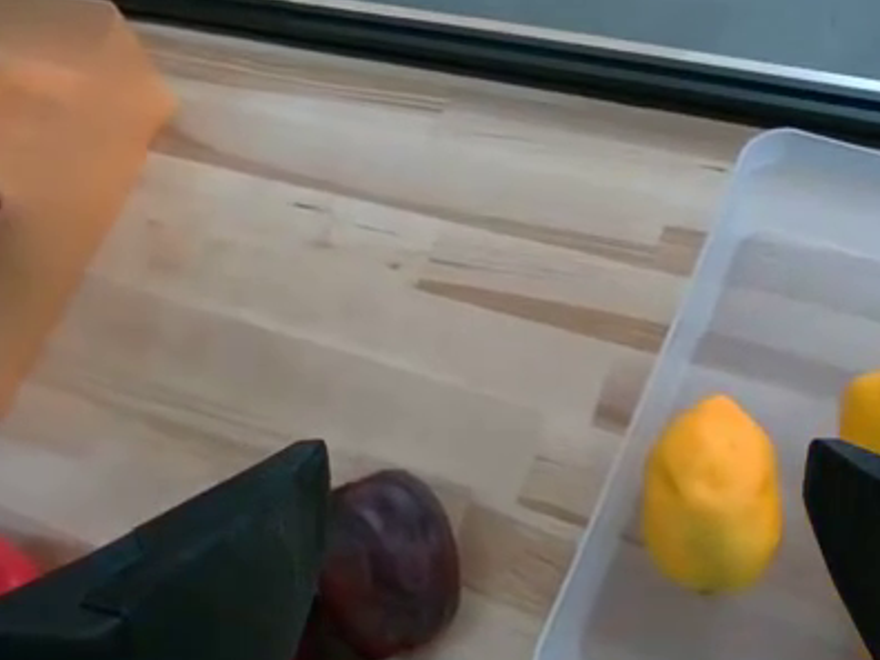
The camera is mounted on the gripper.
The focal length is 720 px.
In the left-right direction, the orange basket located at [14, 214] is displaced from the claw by 270 millimeters to the left.
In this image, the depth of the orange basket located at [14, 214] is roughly 368 millimeters.
